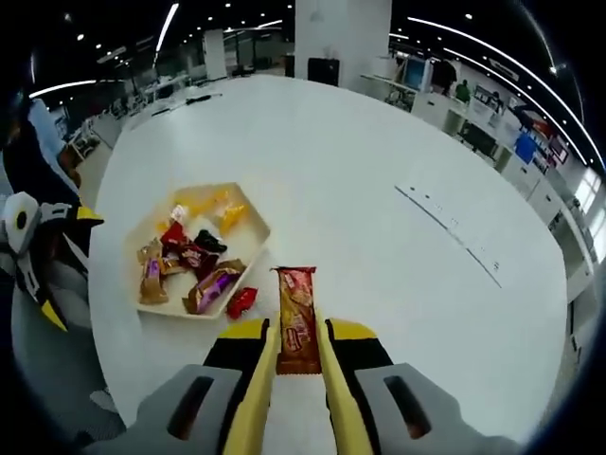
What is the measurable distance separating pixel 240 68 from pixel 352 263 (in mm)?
6358

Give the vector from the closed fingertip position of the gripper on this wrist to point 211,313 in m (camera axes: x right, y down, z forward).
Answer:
(-0.098, 0.025, 0.045)

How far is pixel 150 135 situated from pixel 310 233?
76.0cm

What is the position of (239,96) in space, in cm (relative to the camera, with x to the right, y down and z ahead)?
(-28.7, -64.7, 76.4)

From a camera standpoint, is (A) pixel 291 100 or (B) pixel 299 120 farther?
(A) pixel 291 100

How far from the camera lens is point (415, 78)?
1364mm

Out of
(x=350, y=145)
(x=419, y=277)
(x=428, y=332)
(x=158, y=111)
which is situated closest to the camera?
(x=428, y=332)

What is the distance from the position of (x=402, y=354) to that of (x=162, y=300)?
28.6 centimetres

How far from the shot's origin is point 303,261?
0.24 meters

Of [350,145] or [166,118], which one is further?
[166,118]

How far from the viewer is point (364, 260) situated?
0.24 metres

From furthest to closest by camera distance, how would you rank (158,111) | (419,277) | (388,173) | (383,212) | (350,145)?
(158,111)
(350,145)
(388,173)
(383,212)
(419,277)

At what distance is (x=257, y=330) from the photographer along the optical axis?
0.09 metres

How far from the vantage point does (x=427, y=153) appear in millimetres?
451

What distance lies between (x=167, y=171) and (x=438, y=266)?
557 millimetres

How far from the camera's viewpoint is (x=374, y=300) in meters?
0.21

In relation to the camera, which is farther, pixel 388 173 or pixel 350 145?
pixel 350 145

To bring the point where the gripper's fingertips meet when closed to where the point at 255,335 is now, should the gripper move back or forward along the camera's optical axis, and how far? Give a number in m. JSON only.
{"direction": "back", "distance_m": 0.045}

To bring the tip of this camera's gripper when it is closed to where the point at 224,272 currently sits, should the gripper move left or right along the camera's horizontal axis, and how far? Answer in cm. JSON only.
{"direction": "left", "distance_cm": 9.0}

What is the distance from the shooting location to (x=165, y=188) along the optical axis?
0.33 meters

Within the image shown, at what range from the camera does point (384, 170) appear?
1.227 feet

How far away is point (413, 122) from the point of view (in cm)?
61.0

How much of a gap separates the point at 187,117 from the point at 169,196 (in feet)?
1.95

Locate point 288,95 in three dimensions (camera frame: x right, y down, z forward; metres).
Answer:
(-0.049, -0.603, 0.735)

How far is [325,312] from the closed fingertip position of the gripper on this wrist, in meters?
0.09

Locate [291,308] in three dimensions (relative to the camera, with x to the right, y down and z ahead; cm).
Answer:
(-0.6, 5.3, 13.2)

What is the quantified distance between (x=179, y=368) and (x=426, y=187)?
504 mm
